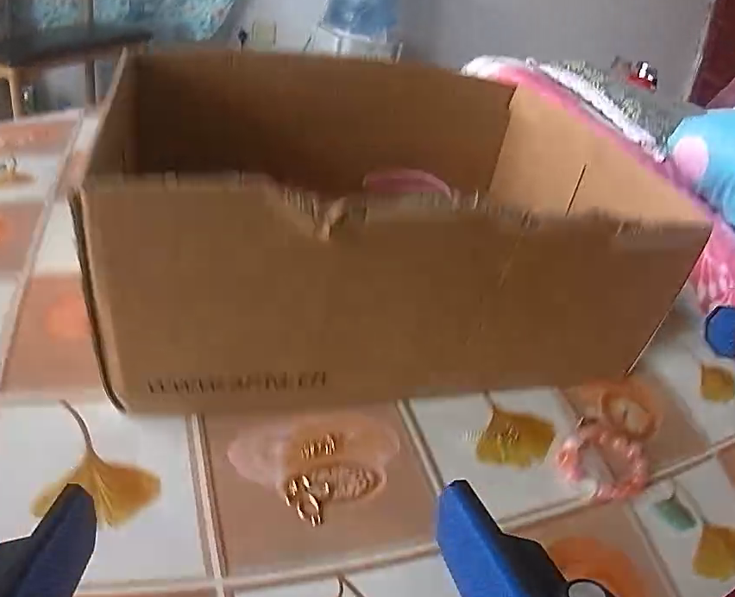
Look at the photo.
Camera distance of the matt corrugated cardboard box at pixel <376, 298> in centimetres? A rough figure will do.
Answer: approx. 20 cm
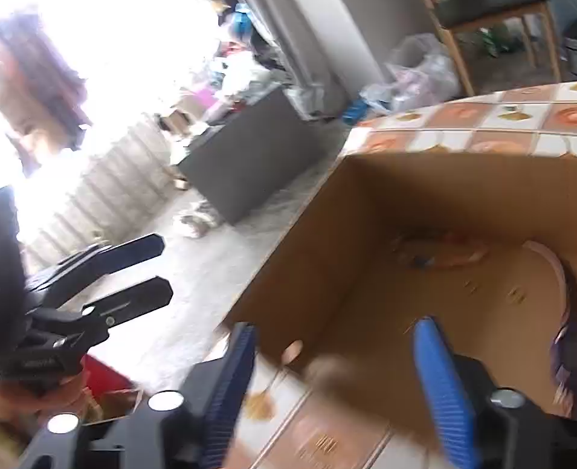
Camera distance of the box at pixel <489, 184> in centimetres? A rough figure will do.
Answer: approx. 29 cm
